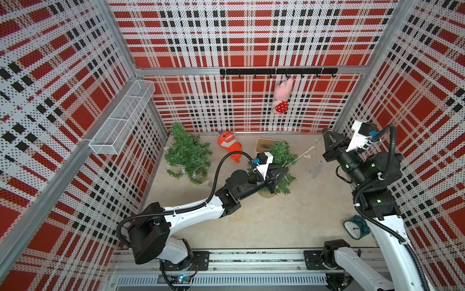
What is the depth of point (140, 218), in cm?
45.1
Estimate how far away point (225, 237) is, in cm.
81.5
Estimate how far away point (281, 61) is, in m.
0.901
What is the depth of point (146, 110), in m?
1.053
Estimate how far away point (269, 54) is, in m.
0.872
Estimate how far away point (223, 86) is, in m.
1.012
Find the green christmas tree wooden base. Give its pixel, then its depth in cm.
(185, 146), 76.8 cm
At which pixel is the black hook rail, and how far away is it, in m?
(317, 71), 0.900 m
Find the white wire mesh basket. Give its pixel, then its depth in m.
(138, 97), 0.791 m
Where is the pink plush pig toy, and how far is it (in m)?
(282, 91), 0.925 m
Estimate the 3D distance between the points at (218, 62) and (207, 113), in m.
0.349
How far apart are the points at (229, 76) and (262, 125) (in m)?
0.429
